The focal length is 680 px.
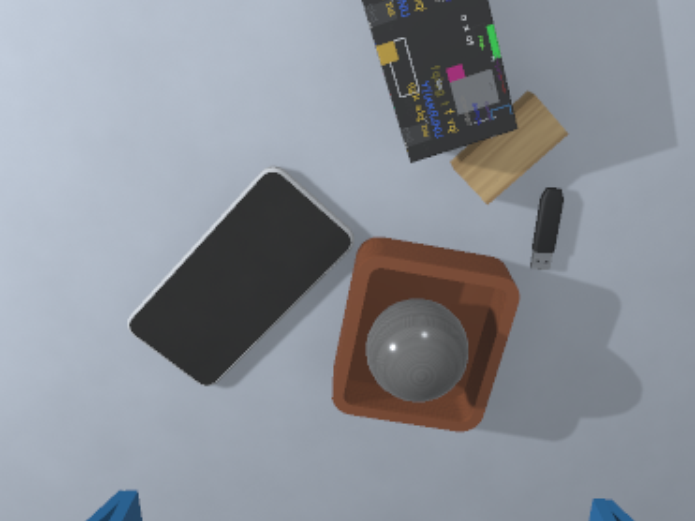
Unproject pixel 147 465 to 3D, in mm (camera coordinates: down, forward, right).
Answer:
(152, 503, -149)

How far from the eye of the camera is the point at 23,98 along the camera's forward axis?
0.404 meters

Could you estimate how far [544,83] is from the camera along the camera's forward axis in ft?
1.304

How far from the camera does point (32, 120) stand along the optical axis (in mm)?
408

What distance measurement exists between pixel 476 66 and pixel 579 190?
12.1cm

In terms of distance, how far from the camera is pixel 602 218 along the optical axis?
1.405ft

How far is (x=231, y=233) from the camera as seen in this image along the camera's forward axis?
42.5cm

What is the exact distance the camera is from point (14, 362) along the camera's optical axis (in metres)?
0.471

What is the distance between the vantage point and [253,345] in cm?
45.7

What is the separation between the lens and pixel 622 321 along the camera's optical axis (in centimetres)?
45.5

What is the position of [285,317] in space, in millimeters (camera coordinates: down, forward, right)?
(39, 456, -42)

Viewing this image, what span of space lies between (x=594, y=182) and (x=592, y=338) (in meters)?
0.110

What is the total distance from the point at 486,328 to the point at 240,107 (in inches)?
8.30

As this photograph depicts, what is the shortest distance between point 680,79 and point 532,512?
1.077ft

